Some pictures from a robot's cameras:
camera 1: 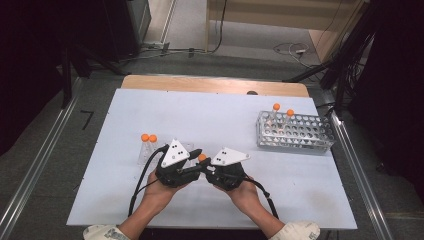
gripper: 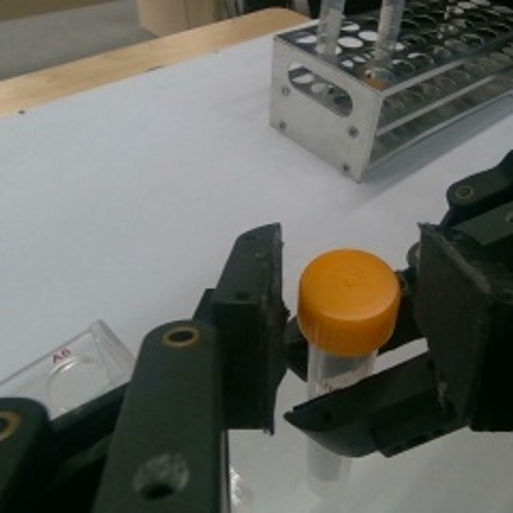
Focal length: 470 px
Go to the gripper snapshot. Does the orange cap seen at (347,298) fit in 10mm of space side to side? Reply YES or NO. NO
